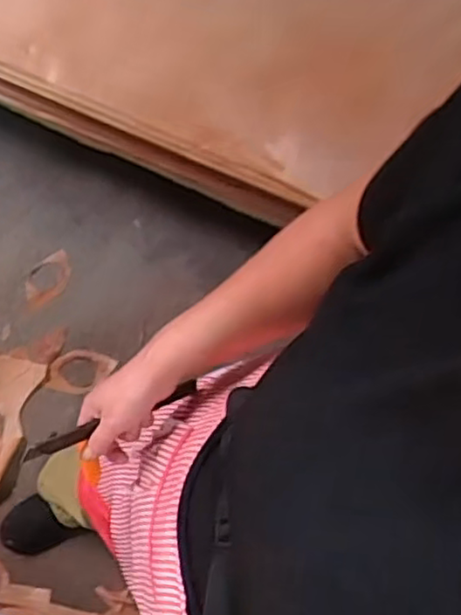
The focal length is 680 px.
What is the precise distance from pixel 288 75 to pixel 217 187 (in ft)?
0.773

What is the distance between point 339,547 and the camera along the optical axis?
29.5 centimetres

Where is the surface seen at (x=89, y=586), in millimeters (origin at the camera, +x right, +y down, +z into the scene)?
(-272, 544, 1252)

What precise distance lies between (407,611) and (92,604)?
112.3 cm

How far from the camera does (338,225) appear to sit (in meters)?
0.484

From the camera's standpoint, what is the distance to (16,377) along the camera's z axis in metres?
1.430

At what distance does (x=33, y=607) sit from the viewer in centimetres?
121.4

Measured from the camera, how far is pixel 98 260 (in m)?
1.568

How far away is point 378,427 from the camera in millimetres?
289

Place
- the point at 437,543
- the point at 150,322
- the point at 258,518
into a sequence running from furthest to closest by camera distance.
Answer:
the point at 150,322
the point at 258,518
the point at 437,543

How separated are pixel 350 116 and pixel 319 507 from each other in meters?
1.168

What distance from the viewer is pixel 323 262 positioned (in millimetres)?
503

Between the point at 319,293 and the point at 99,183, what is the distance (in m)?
1.141

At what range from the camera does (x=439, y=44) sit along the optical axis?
4.597 ft

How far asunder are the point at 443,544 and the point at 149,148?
114.7 cm

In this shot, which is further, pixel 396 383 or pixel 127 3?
pixel 127 3

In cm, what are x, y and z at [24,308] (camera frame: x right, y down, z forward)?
(-46.5, 0.3, 148.8)

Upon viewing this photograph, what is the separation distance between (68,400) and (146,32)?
2.426 feet

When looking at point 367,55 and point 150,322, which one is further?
point 150,322

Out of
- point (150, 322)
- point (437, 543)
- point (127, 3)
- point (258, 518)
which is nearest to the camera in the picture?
point (437, 543)

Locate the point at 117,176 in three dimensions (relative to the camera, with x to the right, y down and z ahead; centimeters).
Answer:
(-26.4, -29.6, 157.2)

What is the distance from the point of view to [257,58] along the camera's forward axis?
4.356 ft
